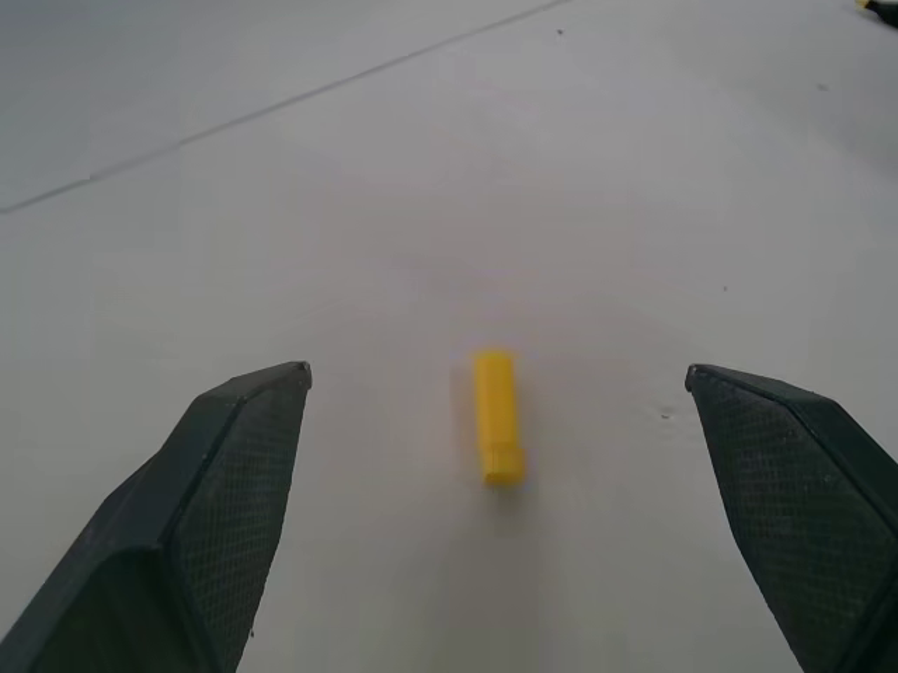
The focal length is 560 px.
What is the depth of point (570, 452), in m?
0.136
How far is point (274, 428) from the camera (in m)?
0.083
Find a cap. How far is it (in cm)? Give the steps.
Pixel: (497, 418)
Edge pixels: (489, 351), (505, 485)
Apparent size = sqrt((505 - 489)**2 + (485 - 351)**2) = 135 px
Physical size ~ 3.4 cm
Distance = focal length * physical size / apparent size = 560 * 3.4 / 135 = 14.1 cm
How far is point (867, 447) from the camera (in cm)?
6.5
